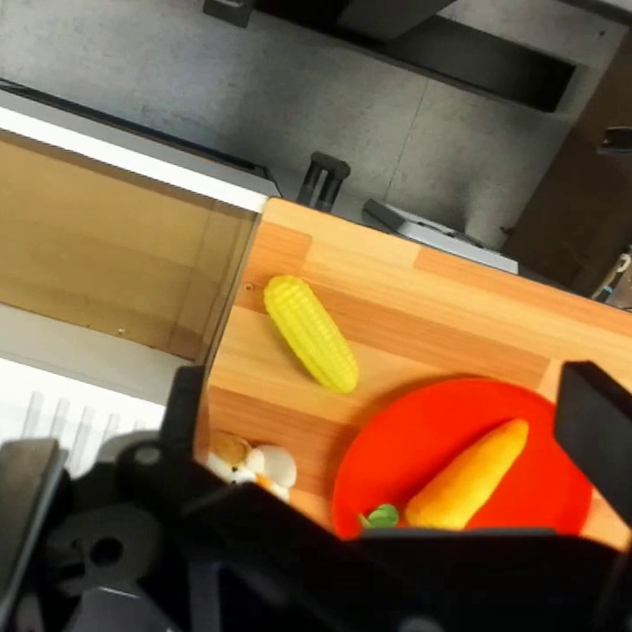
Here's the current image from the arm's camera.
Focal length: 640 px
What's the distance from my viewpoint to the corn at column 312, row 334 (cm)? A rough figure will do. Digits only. 42
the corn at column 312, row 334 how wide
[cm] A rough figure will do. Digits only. 3
